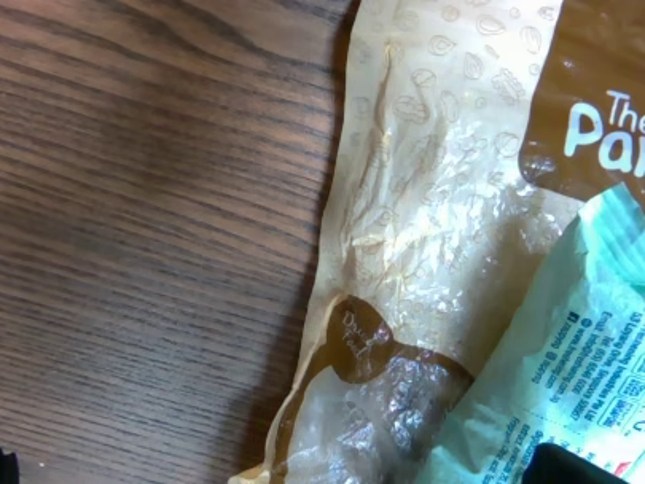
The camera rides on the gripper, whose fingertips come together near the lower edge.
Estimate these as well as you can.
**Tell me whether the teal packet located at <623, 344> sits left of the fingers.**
no

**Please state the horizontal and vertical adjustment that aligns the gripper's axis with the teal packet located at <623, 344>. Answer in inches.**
2.6in right; 0.9in up

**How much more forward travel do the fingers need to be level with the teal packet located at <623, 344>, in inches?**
0.3in

